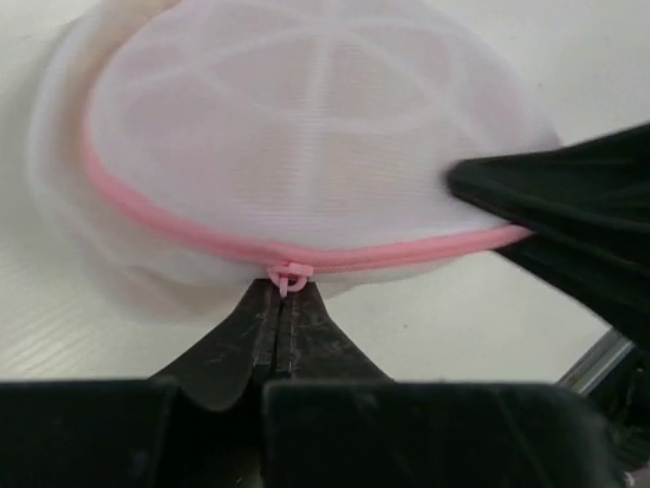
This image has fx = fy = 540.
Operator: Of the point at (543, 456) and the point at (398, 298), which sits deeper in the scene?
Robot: point at (398, 298)
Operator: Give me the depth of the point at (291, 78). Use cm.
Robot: 16.5
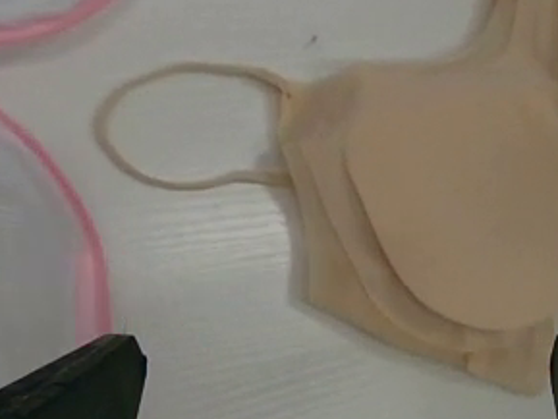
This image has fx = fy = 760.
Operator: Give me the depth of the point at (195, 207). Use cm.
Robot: 30.5
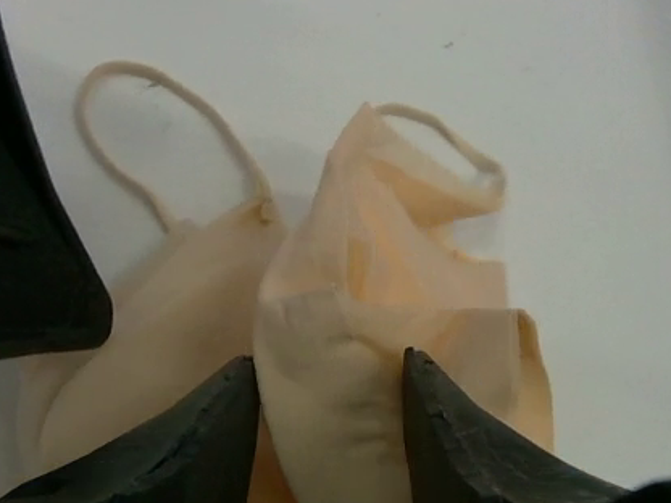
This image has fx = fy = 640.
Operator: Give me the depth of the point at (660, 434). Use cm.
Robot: 24.6
